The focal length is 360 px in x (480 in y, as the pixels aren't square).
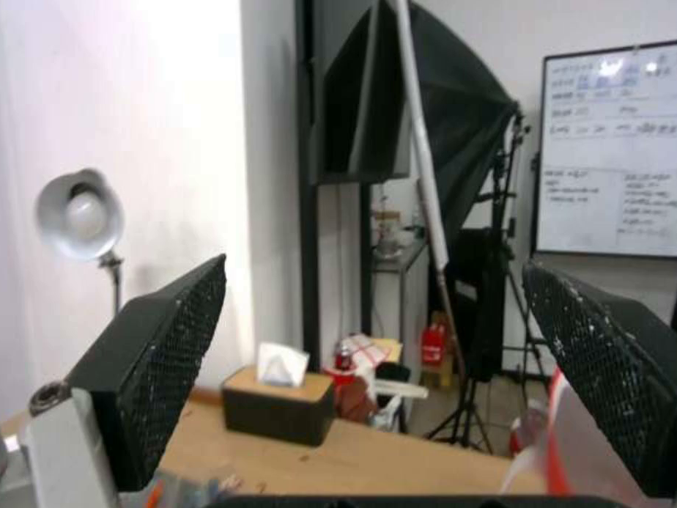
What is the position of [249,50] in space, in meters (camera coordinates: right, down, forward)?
(-0.205, -0.352, 0.814)

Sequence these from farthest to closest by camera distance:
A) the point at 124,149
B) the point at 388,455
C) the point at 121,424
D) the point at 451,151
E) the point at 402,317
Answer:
1. the point at 402,317
2. the point at 451,151
3. the point at 124,149
4. the point at 388,455
5. the point at 121,424

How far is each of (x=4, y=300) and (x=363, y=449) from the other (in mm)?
1196

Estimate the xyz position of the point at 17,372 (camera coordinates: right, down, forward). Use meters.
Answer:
(-1.058, 0.294, 1.176)

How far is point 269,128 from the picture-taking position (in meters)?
0.896

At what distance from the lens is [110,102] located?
937mm

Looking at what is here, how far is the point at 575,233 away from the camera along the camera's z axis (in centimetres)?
208.6

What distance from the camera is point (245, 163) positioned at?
0.818 metres

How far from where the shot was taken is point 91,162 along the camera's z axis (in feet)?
3.231

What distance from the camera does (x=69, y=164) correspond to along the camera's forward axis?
101.8 cm

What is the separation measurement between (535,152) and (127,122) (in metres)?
2.233

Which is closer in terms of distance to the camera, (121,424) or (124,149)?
(121,424)

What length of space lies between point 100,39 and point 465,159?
3.602ft

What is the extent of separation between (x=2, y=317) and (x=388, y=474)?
126.0 cm

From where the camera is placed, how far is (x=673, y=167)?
6.145ft

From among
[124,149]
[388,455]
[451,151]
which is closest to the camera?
[388,455]

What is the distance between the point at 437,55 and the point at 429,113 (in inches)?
5.40

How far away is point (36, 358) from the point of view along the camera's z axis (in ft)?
3.881

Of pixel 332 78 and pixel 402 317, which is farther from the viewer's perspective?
pixel 402 317

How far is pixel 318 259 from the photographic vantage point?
3.136 feet

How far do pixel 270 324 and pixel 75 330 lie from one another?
652 mm

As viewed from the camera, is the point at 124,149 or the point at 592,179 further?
the point at 592,179

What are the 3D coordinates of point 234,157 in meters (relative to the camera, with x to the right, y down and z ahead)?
(-0.241, -0.166, 0.820)
